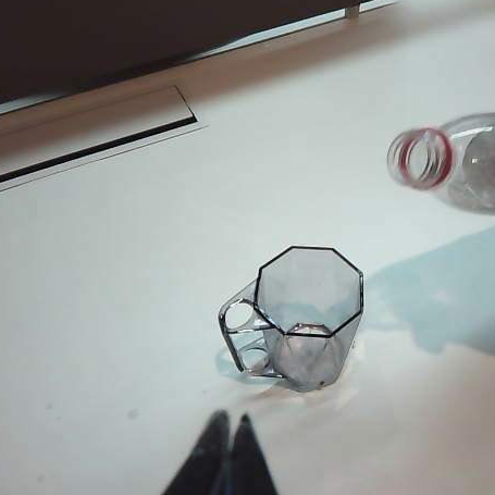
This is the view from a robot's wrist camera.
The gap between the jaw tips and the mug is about 0.336 meters.
